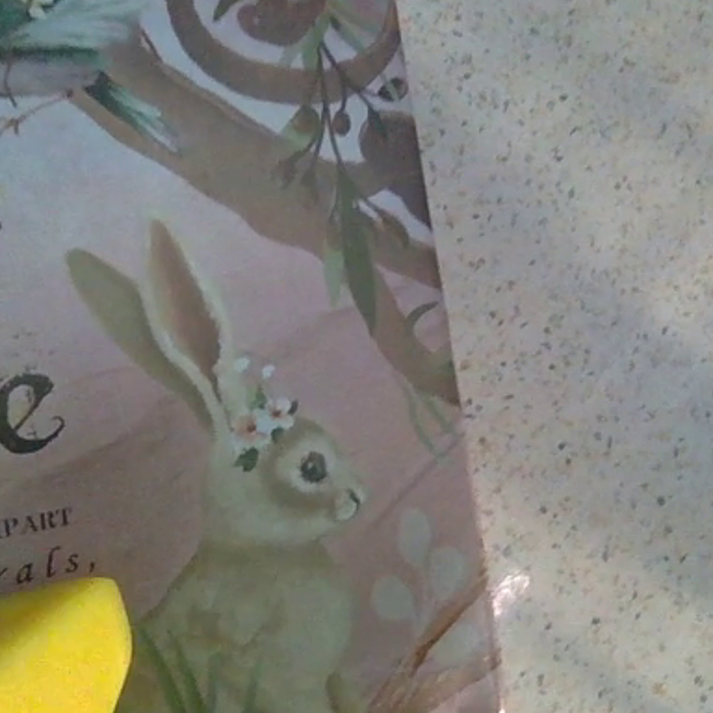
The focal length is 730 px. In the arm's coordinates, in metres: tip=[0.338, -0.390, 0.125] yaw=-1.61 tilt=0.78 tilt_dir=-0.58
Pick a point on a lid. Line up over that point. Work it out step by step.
Lid: pixel (121, 375)
Spot straight below the gripper: (377, 593)
Gap right in the picture ~ -0.040 m
Gap up in the picture ~ 0.032 m
Picture right, in the arm's axes = (cos(yaw), sin(yaw)) = (cos(-1.61), sin(-1.61)) = (-0.039, -0.999)
Picture up, in the arm's axes = (-sin(yaw), cos(yaw)) = (0.999, -0.039)
Move = gap right * picture right + gap up * picture up = -0.040 * (-0.039, -0.999) + 0.032 * (0.999, -0.039) = (0.034, 0.039) m
Goal = tip + move = (0.338, -0.390) + (0.034, 0.039) = (0.372, -0.351) m
Length of the move = sqrt(0.034**2 + 0.039**2) = 0.052 m
Lined up before the move (within 0.02 m)? 0.052 >= 0.02, so no
